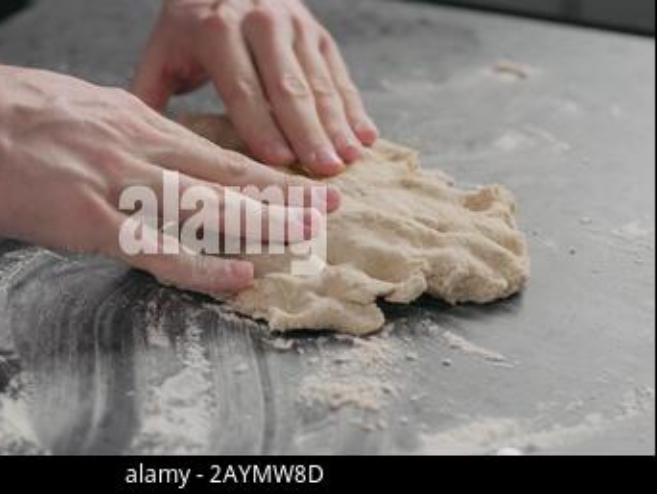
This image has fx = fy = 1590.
lens-to-dough seen at (387, 247) distance: 71.9 cm
proximity winner the point at (615, 173) vs the point at (429, 296): the point at (429, 296)
camera range to the point at (25, 321): 69.8 cm
the point at (398, 187) depth (from camera): 77.3 cm
the point at (615, 173) / the dough seen at (387, 247) distance: 19.2 cm
